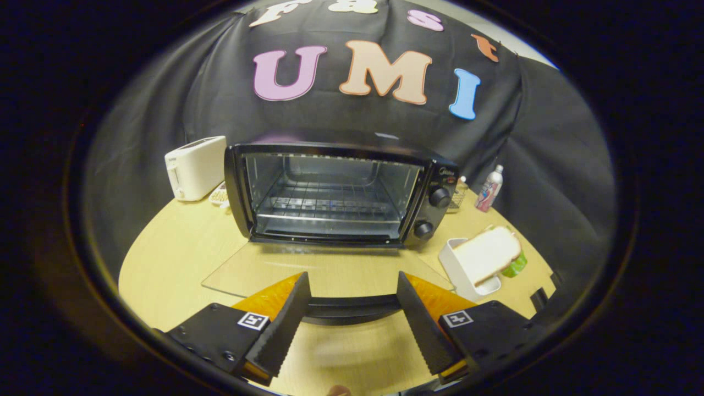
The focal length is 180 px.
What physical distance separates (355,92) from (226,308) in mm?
764

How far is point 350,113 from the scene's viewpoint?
2.064 feet

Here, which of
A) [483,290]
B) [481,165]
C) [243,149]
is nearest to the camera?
[243,149]

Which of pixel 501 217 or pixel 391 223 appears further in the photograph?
pixel 501 217

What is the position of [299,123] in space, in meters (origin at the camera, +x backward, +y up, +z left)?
(-0.630, 0.374, 0.225)

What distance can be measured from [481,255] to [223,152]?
0.732 meters

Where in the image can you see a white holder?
[467,272]

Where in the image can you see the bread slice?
(487,254)

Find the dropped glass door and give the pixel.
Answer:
(330, 272)

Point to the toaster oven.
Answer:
(341, 192)

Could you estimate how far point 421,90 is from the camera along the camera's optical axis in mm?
573

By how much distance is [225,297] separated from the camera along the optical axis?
17.5cm

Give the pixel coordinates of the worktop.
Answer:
(176,253)

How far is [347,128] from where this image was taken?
668mm

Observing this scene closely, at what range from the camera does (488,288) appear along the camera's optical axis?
24.7cm

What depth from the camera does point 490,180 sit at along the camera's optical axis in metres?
0.519

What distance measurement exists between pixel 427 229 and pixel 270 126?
71.4 centimetres

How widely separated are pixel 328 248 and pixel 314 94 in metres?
0.642

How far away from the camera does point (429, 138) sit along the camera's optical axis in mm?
725

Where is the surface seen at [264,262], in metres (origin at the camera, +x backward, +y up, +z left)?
(-0.255, -0.108, 0.149)

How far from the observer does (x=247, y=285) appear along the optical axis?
208mm

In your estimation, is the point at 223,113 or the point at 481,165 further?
the point at 481,165
